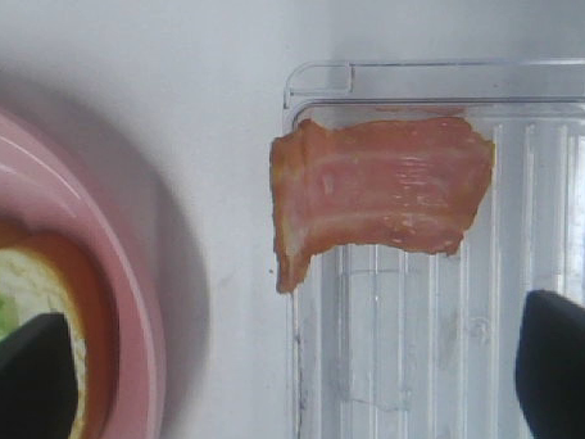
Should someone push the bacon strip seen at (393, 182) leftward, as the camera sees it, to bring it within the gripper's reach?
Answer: yes
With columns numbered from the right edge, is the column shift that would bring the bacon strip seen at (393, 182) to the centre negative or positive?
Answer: positive
